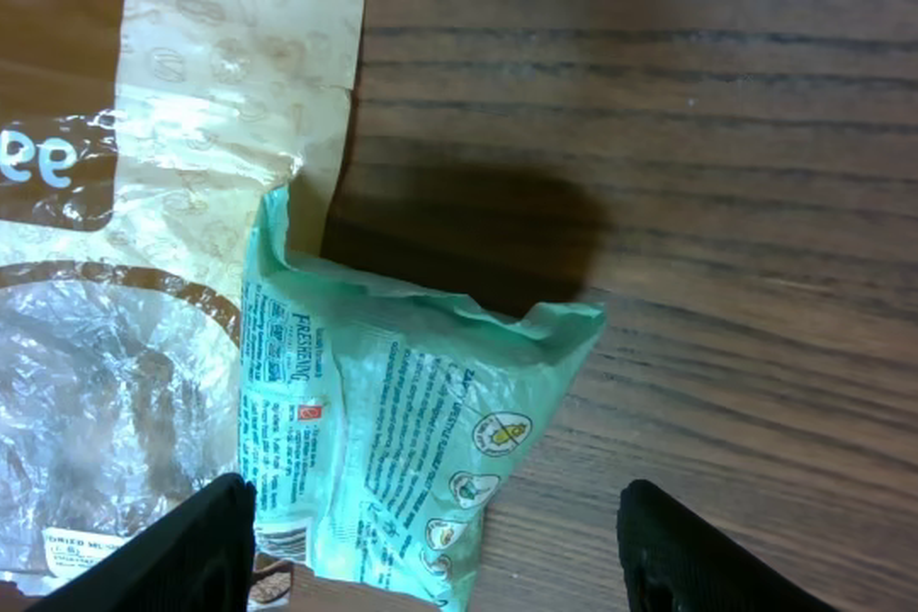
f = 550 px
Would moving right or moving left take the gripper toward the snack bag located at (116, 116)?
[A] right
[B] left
B
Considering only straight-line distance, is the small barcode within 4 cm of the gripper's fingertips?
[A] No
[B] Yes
A
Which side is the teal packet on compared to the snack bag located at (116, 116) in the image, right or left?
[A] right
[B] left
A
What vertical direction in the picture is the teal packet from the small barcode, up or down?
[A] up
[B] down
A
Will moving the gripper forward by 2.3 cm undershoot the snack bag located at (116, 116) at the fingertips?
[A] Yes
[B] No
A
